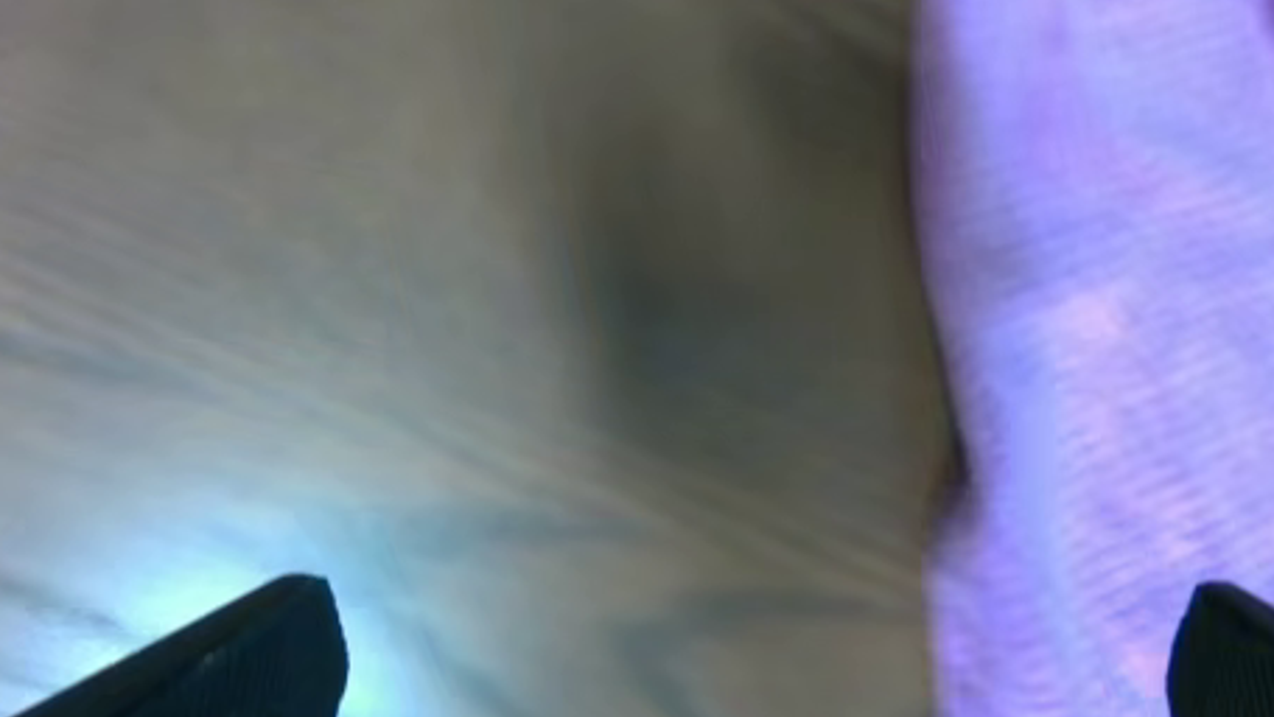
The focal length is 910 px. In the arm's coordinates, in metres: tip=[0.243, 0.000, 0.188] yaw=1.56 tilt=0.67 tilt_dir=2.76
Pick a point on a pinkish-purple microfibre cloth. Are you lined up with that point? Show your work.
Pinkish-purple microfibre cloth: pixel (1225, 421)
Where the gripper would land if lowered vertically: (567, 511)
Gap right in the picture ≈ 0.254 m
Gap up in the picture ≈ 0.032 m
Picture right, in the arm's axes = (cos(yaw), sin(yaw)) = (cos(1.56), sin(1.56)) = (0.011, 1.000)
Picture up, in the arm's axes = (-sin(yaw), cos(yaw)) = (-1.000, 0.011)
Move = gap right × picture right + gap up × picture up = 0.254 × (0.011, 1.000) + 0.032 × (-1.000, 0.011) = (-0.029, 0.254) m
Goal = tip + move = (0.243, 0.000) + (-0.029, 0.254) = (0.214, 0.254) m
Distance to move = √((-0.029)² + 0.254²) = 0.256 m
Lined up (within 0.02 m)? 0.256 ≥ 0.02, so no
